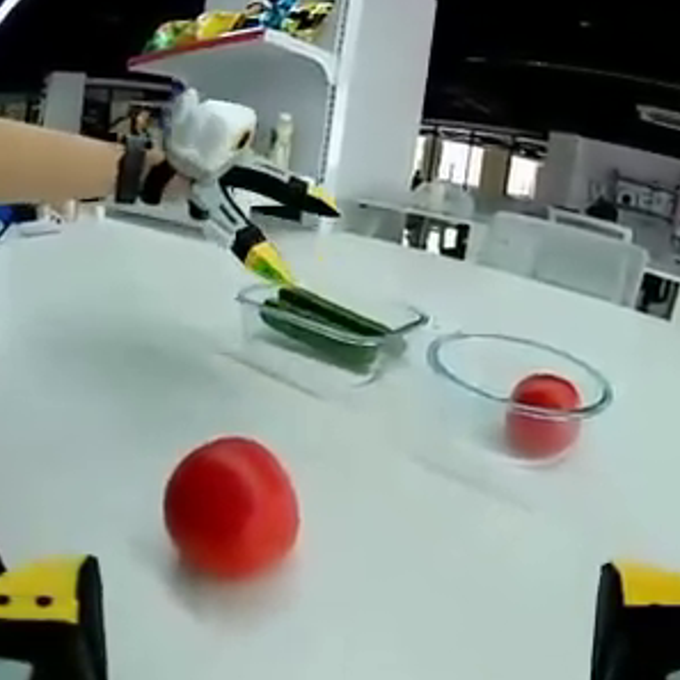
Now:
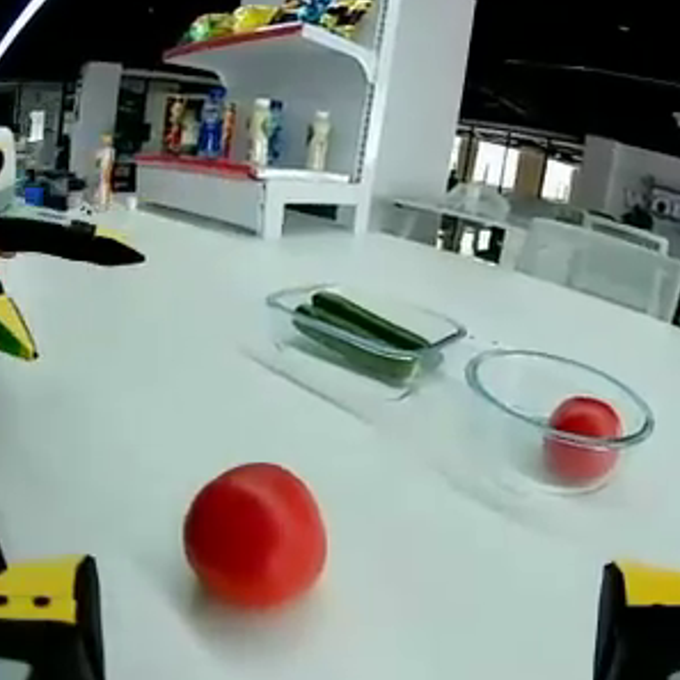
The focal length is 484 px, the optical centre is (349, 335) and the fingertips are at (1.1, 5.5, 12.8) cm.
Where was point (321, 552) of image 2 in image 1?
[295, 521]
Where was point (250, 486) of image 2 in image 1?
[225, 458]
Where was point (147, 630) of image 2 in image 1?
[134, 600]
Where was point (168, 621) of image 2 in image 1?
[150, 590]
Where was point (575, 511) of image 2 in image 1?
[539, 481]
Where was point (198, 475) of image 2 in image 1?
[173, 452]
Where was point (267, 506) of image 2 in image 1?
[242, 476]
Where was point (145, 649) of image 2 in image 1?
[131, 617]
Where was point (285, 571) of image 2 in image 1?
[260, 539]
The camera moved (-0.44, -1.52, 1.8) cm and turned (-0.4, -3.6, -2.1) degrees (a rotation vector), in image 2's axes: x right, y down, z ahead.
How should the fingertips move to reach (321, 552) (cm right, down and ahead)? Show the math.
Same point in image 1: (295, 521)
Lens distortion: too large to triangulate
Estimated depth ≈ 22.6 cm
Right of the camera ≈ -1.4 cm
Down from the camera ≈ 11.0 cm
From the fingertips = (right, down, depth) - fingertips = (-1.4, 11.0, 22.6) - (1.1, 5.5, 12.8) = (-2.5, 5.5, 9.8) cm
Would closing now pinch that exact spot? no
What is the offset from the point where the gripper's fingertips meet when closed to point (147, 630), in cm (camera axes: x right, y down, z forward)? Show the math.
Same point in image 1: (134, 600)
Lens distortion: too large to triangulate
Estimated depth ≈ 19.5 cm
Right of the camera ≈ -10.2 cm
Down from the camera ≈ 14.9 cm
From the fingertips = (right, down, depth) - fingertips = (-10.2, 14.9, 19.5) - (1.1, 5.5, 12.8) = (-11.3, 9.4, 6.7) cm
Would closing now pinch that exact spot? no
